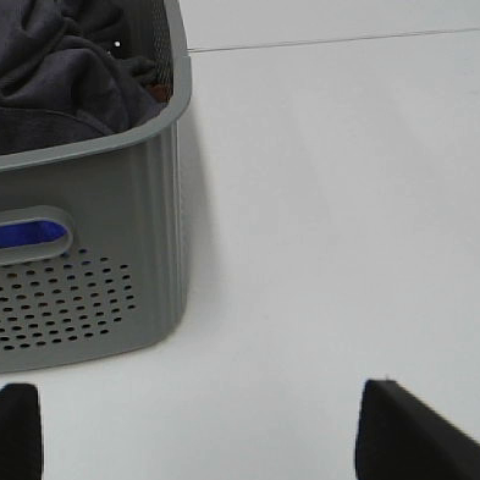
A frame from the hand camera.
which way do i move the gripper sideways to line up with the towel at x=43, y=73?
left
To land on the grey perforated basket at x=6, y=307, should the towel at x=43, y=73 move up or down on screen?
down
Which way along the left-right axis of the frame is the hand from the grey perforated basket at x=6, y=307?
right
